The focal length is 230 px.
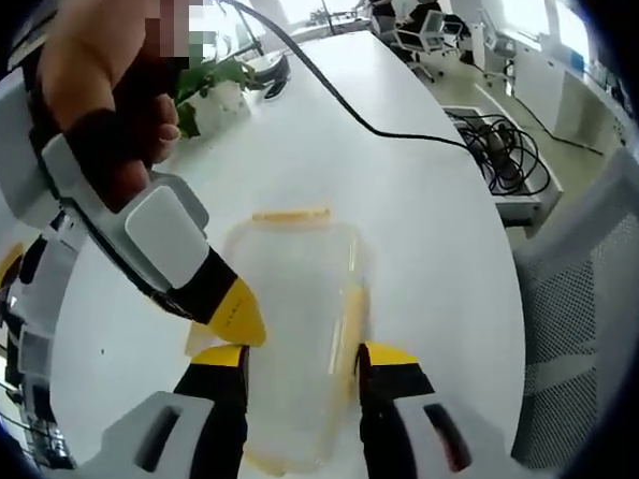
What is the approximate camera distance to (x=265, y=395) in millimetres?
167

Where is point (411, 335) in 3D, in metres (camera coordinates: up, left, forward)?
(-0.079, -0.077, 0.165)

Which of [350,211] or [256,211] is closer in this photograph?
[350,211]

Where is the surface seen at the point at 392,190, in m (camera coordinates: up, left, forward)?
(0.056, -0.084, 0.247)

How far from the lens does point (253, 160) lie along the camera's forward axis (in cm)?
36.5

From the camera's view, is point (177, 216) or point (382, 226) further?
point (382, 226)

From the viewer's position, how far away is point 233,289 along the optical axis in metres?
0.075

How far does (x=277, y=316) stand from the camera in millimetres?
208

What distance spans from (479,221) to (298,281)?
200 millimetres

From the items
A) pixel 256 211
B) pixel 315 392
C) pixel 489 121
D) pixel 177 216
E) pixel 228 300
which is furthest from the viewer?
pixel 489 121

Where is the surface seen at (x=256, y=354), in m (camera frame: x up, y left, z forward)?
(-0.110, 0.060, 0.191)

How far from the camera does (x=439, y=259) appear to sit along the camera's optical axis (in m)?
0.191

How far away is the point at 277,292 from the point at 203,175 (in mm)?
316

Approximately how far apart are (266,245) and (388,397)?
8.58 inches

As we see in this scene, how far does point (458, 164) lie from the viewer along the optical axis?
240mm

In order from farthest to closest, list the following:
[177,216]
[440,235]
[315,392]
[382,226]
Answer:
[382,226] > [440,235] > [315,392] > [177,216]

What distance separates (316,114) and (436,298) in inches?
15.06

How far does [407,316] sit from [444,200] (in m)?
0.133

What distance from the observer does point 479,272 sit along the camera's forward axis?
0.562 ft

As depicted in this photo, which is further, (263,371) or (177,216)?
(263,371)

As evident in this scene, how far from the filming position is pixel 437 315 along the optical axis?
166 millimetres

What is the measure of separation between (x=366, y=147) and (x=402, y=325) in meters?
0.239

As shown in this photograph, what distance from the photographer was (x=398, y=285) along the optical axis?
7.53 inches
